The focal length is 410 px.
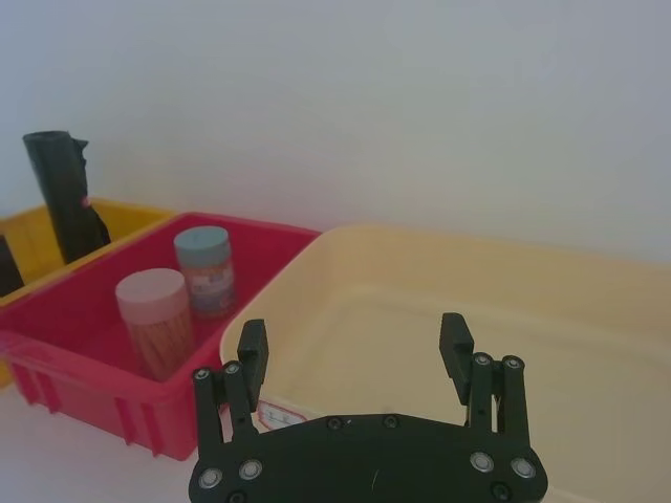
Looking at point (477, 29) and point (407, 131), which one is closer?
point (477, 29)

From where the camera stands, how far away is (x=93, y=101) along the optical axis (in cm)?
52.3

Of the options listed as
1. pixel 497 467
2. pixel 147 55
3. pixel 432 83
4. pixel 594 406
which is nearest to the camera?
pixel 497 467

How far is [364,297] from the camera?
44.2 centimetres

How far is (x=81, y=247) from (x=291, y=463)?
1.458 feet

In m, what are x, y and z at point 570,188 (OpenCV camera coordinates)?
(0.211, -0.057, 0.369)

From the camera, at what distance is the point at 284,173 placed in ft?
1.528

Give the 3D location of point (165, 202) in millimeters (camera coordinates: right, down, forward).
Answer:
(-229, -64, 546)

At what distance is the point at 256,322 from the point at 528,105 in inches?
12.30

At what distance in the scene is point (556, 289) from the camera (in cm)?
37.9

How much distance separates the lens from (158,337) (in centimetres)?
30.6

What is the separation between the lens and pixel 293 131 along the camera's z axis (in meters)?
0.440

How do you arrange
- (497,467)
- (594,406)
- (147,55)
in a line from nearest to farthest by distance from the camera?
(497,467)
(594,406)
(147,55)

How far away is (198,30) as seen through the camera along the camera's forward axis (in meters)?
0.428

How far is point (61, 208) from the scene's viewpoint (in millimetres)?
427

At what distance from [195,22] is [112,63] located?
0.439ft

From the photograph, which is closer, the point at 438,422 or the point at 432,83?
the point at 438,422

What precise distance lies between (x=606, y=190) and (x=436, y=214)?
150 millimetres

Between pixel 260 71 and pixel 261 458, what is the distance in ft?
1.322

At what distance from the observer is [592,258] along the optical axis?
36.1cm

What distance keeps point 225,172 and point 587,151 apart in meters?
0.376

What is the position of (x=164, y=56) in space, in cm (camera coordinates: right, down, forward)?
(-19.4, -21.8, 45.7)

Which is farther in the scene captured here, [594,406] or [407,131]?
[407,131]
